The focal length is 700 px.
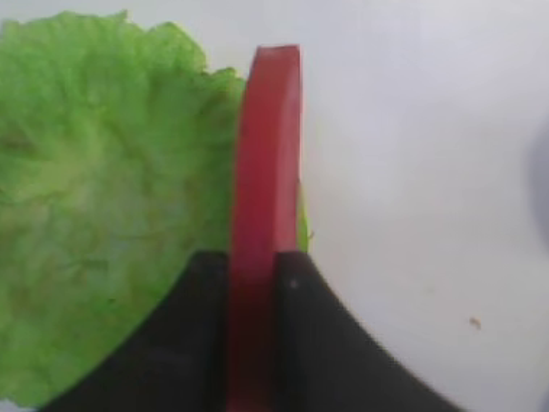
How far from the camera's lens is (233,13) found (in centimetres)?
21.7

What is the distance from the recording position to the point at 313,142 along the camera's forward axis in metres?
0.223

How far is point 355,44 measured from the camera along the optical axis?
21.7 cm

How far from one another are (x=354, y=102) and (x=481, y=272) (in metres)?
0.067

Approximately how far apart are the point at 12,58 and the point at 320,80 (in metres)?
0.101

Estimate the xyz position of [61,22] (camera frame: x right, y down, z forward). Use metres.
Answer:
(-0.068, -0.059, 0.222)

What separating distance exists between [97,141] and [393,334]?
0.378 feet

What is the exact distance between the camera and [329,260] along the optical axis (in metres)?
0.231

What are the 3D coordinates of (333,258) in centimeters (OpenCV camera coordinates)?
(1.9, 1.7, 23.0)

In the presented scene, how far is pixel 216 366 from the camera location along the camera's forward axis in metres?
0.098

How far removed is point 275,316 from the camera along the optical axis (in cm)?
10.6

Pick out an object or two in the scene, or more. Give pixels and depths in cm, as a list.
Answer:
- red tomato slice (264,169): 11.3 cm

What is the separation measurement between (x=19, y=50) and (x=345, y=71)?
0.106 meters

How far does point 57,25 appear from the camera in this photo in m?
0.223

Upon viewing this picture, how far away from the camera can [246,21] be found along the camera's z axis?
21.7 cm
